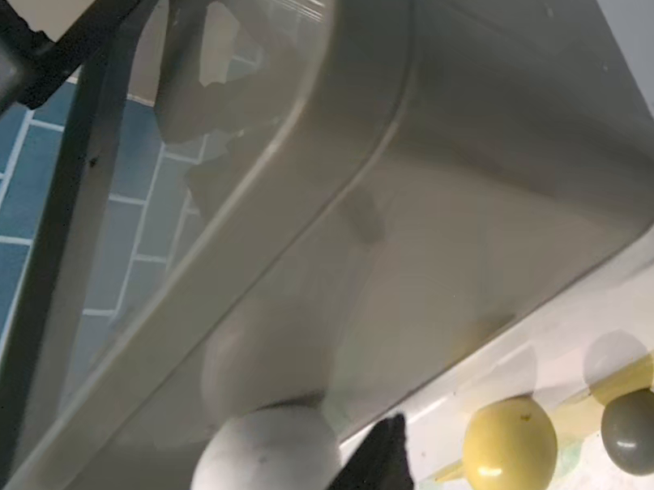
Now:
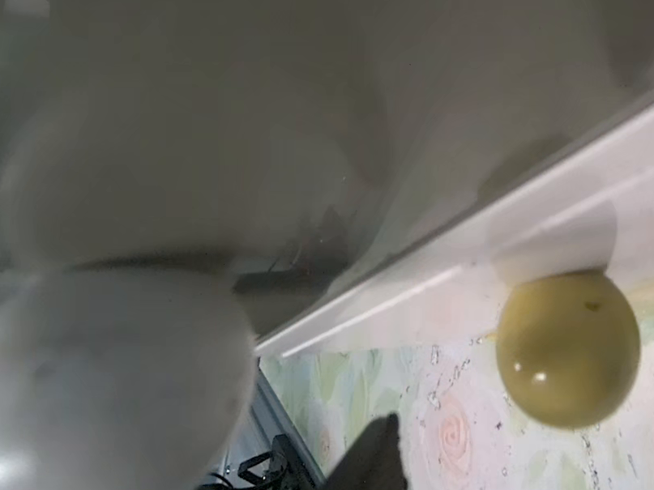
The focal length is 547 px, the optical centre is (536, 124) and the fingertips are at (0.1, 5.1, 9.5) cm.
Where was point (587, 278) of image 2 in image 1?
[520, 400]
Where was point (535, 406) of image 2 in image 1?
out of view
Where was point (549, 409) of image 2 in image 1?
out of view
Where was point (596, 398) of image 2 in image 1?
[530, 480]
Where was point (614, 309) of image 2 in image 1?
[539, 419]
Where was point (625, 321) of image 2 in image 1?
[547, 427]
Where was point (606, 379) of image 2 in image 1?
[535, 464]
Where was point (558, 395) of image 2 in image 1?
[507, 482]
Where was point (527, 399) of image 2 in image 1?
out of view
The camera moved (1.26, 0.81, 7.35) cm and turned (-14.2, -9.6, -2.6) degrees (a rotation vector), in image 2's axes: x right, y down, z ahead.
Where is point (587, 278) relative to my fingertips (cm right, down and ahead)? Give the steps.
Same point in image 1: (520, 400)
Lens distortion: small, but non-square pixels can throw off triangulation
Estimated depth ≈ 11.7 cm
Right of the camera ≈ 1.1 cm
Down from the camera ≈ 3.1 cm
From the fingertips = (right, down, depth) - fingertips = (1.1, 3.1, 11.7) - (0.1, 5.1, 9.5) = (1.0, -2.0, 2.2) cm
Between the fingers? no
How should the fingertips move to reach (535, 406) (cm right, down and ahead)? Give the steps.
Same point in image 1: out of view, so can't triangulate
Estimated depth ≈ 10.8 cm
Right of the camera ≈ 0.0 cm
Down from the camera ≈ 5.2 cm
From the fingertips = (right, down, depth) - fingertips = (0.0, 5.2, 10.8) - (0.1, 5.1, 9.5) = (-0.1, 0.1, 1.3) cm
Between the fingers? maybe
